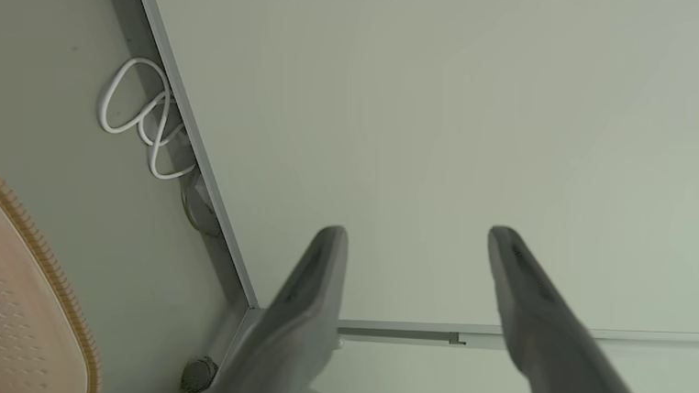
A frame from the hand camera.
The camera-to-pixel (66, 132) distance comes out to 62.6 cm.
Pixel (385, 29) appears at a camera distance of 59.9 cm.
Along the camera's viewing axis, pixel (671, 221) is 63.6 cm out.
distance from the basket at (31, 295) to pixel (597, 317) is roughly 82.6 cm
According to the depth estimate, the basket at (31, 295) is 43.0 cm from the camera.
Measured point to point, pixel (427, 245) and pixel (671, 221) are 40.6 cm apart.
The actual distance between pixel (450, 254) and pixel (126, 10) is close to 63.0 cm.
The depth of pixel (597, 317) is 77.2 cm.
